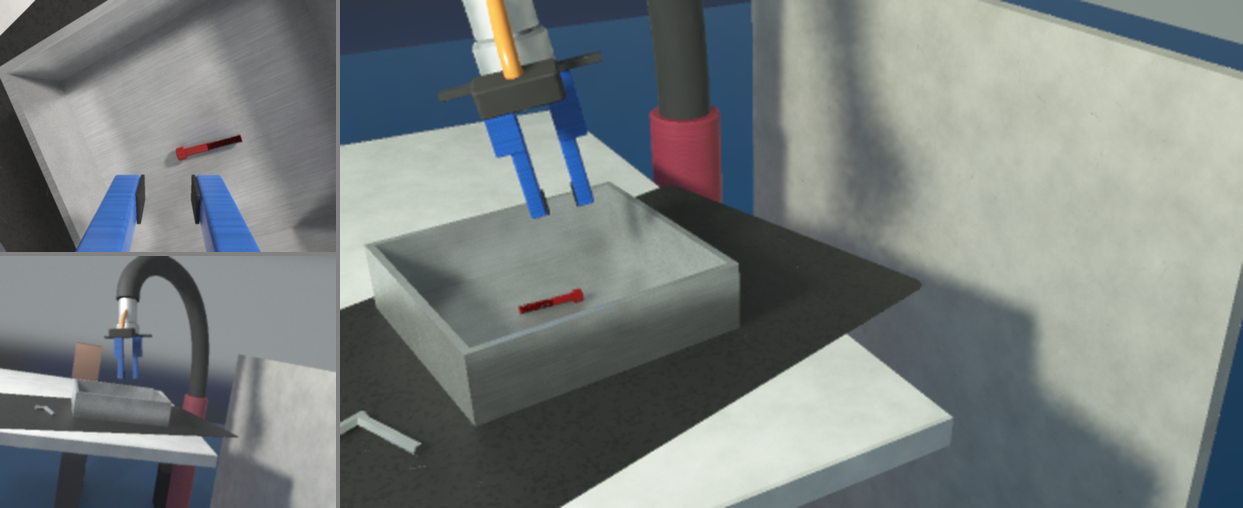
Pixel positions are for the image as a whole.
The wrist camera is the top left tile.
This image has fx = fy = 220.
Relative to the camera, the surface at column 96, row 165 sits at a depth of 21.9cm.
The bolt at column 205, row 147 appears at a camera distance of 18.7cm.
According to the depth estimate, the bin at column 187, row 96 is 19.6cm from the camera.
